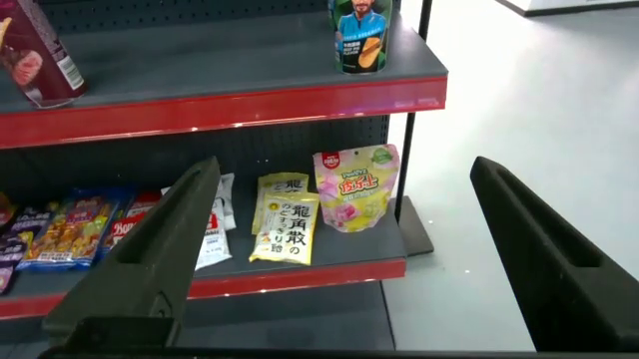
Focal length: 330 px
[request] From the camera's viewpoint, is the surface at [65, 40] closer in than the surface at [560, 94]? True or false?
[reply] True
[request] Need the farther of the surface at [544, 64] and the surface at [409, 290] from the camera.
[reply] surface at [544, 64]
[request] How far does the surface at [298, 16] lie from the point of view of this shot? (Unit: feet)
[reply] 2.0
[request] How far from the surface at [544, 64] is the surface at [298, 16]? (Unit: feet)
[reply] 7.8
